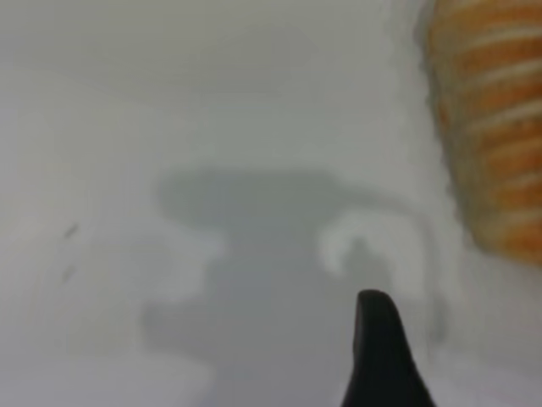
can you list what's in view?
an orange-brown ridged item, a black gripper tip, a shadow, a pale surface
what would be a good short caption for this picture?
blurry close-up of a pale surface
Estimate the camera's range to point (406,36). Use a full sentence.
The picture puts point (406,36) at a depth of 0.283 m.
i need the depth for the bread at pixel (491,128)
Use a full sentence.
The picture puts the bread at pixel (491,128) at a depth of 0.245 m.
Tell me the distance from the camera to point (304,76). Use a full sentence.
In this image, the depth of point (304,76) is roughly 0.279 m.
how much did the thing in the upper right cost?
can't tell from the photo
I'd like the distance from the camera to point (491,51). Use a full sentence.
Relative to the camera, point (491,51) sits at a depth of 0.246 m.
